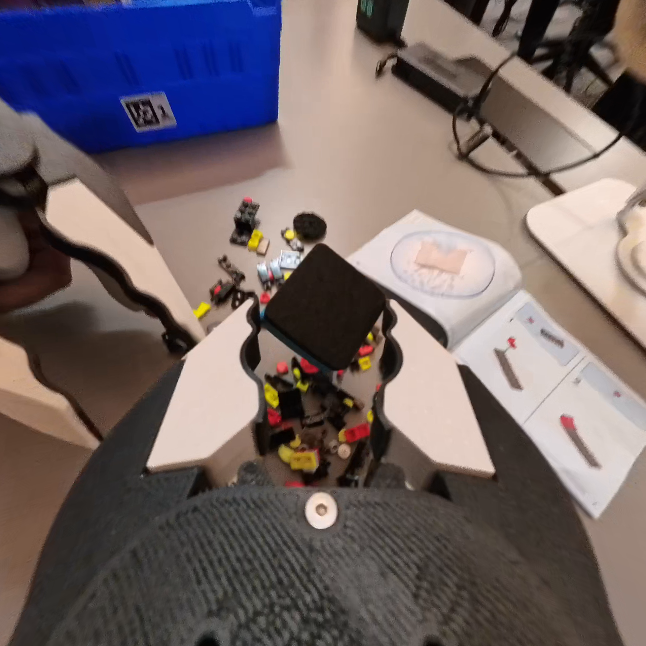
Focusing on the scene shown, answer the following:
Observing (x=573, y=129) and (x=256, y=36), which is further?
(x=573, y=129)

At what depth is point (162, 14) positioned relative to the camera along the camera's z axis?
20.8 centimetres

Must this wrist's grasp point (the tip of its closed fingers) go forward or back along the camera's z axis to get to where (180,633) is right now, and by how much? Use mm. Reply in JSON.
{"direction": "back", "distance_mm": 115}

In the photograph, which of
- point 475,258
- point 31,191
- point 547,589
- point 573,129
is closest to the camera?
point 547,589

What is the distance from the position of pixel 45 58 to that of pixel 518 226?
43.1 centimetres

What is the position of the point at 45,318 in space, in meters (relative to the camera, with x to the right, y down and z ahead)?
(-0.209, -0.003, 0.204)

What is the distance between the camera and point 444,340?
21.6 centimetres

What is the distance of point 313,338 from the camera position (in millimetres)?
128

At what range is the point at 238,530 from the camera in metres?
0.047

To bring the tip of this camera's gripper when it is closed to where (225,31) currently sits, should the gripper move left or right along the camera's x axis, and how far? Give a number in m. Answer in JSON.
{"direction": "left", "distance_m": 0.083}

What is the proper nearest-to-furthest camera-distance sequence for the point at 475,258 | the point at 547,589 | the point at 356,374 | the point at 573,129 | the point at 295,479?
the point at 547,589 < the point at 295,479 < the point at 356,374 < the point at 475,258 < the point at 573,129

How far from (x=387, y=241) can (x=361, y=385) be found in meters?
0.137

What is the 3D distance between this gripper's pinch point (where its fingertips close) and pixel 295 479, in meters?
0.118

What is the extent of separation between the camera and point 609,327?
237mm

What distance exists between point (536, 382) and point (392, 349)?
17.8cm

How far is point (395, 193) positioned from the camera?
0.287 m

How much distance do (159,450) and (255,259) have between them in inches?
7.78

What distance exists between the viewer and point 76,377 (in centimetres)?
18.9

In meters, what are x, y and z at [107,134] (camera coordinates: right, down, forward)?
(-0.212, -0.186, 0.267)

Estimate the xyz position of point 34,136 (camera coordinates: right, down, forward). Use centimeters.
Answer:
(-12.9, -8.3, 12.1)

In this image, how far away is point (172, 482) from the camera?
58 mm

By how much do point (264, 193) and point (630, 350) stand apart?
0.357 m

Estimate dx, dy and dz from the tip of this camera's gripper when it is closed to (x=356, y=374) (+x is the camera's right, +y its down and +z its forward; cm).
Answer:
(2.5, 5.3, 5.2)

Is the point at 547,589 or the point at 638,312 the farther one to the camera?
the point at 638,312

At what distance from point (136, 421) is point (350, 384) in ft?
0.489

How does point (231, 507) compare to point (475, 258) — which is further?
point (475, 258)

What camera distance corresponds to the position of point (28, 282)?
0.151 metres
